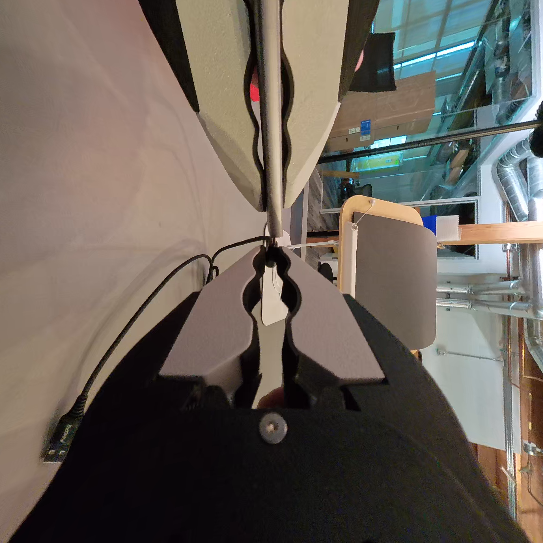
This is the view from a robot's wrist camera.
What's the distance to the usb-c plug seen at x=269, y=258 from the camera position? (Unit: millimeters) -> 137 millimeters.
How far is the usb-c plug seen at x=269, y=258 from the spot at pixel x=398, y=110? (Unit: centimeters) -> 414.2 centimeters.
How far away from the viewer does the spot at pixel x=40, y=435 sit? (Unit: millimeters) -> 156 millimeters.
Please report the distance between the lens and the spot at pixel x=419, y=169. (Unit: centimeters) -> 493.2 centimeters.
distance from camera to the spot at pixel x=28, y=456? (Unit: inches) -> 5.9 inches.
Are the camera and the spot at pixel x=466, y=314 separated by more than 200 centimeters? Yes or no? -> Yes.
